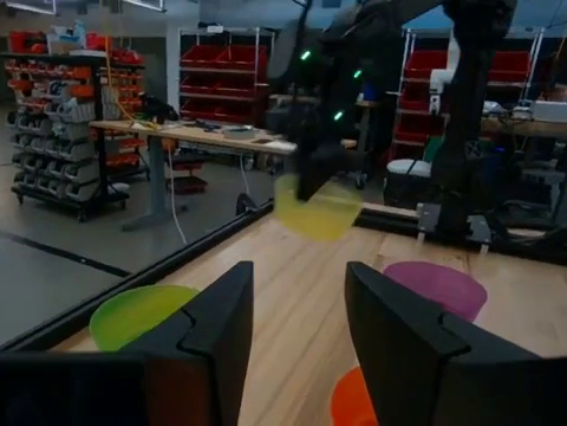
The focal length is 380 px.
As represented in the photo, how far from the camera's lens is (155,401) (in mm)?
37

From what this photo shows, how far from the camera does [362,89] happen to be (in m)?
0.51

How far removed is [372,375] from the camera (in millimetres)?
88

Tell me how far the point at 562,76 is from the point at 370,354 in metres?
4.36

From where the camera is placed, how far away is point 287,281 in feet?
1.69

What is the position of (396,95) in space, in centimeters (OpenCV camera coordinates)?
(110.6, -115.7, 380.1)

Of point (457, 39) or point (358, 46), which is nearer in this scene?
point (358, 46)

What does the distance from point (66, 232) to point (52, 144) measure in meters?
0.81

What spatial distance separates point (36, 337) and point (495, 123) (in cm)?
237.1

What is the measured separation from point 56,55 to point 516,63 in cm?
382.2

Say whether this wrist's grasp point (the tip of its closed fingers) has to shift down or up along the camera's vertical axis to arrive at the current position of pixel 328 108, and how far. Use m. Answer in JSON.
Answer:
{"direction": "up", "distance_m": 0.157}

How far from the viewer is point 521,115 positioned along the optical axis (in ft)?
7.08

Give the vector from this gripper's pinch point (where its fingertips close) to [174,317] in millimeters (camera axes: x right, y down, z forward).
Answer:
(-27, 0, -38)

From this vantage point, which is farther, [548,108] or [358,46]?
[548,108]

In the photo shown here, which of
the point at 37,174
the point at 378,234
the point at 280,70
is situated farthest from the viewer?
the point at 37,174

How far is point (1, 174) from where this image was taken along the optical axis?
408.9 cm

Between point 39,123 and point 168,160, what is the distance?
1086 mm

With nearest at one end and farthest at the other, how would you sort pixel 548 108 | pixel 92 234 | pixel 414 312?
pixel 414 312 < pixel 548 108 < pixel 92 234

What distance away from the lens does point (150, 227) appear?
301.2 cm

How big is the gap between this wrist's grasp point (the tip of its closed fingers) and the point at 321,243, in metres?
0.54

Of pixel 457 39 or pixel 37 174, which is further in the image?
pixel 37 174

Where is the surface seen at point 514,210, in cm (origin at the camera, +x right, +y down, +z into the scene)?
(147.8, -1.9, 248.1)

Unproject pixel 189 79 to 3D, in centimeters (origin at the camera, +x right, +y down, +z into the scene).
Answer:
(-124.1, -175.0, 500.4)

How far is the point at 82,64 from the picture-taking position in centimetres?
288.5

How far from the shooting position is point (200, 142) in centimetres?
243.7

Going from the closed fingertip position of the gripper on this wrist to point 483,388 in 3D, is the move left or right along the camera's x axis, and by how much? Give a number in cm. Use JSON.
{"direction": "right", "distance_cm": 2.0}

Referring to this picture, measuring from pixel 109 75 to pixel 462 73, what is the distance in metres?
3.03
